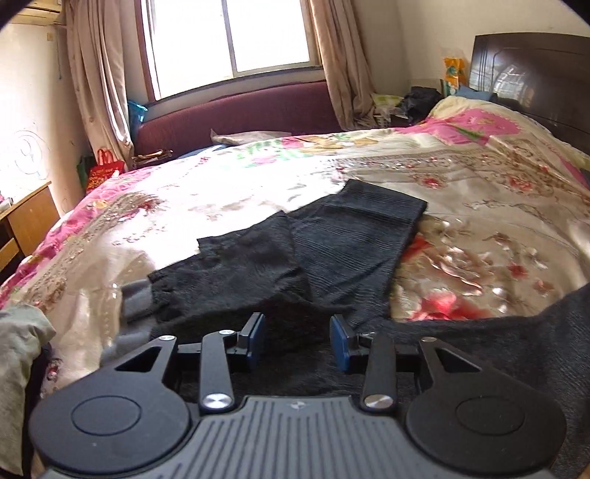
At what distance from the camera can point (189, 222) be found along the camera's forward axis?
0.497 m

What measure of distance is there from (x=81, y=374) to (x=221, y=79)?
2.436m

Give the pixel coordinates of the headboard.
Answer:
[534,73]

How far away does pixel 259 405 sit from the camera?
5.9 centimetres

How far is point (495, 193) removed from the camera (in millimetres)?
499

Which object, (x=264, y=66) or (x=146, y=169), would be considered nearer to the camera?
(x=146, y=169)

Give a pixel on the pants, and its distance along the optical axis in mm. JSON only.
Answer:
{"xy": [331, 250], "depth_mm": 371}

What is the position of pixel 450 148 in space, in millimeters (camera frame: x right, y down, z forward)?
(478, -337, 719)

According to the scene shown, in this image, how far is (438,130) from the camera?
0.869m

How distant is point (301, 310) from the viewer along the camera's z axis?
0.758 feet

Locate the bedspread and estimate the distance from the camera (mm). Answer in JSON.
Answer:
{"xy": [479, 191], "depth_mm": 514}

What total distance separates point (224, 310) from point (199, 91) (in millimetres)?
2310

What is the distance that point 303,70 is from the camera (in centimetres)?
191.7

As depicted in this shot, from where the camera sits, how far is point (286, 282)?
0.814 feet

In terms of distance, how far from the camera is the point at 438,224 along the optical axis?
39.6cm

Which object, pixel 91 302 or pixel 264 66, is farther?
pixel 264 66

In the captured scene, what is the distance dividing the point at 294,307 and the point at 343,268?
124mm

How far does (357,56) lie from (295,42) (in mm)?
585

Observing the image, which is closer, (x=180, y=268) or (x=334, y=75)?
(x=180, y=268)

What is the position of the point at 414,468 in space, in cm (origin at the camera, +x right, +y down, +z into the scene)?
(2.2, 4.0, 3.7)
